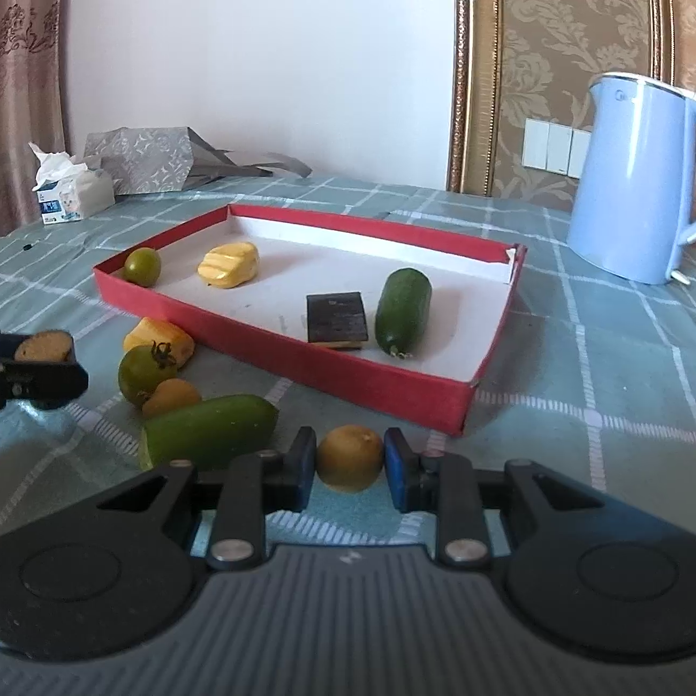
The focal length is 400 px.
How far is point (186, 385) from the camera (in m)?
0.18
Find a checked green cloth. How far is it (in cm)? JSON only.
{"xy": [630, 386], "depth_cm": 21.7}
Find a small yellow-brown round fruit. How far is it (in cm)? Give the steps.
Pixel: (350, 456)
Edges: (349, 424), (349, 492)
Span in the image = 492 - 424 = 68 px
Actual span: about 2.2 cm
Depth = focal length * actual span / span in the image = 400 * 2.2 / 68 = 12.9 cm
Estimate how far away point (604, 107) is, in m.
0.33
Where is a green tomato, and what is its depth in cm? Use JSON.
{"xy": [145, 372], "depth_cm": 19.0}
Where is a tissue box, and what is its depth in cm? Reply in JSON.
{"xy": [74, 196], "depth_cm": 52.4}
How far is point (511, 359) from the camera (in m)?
0.24
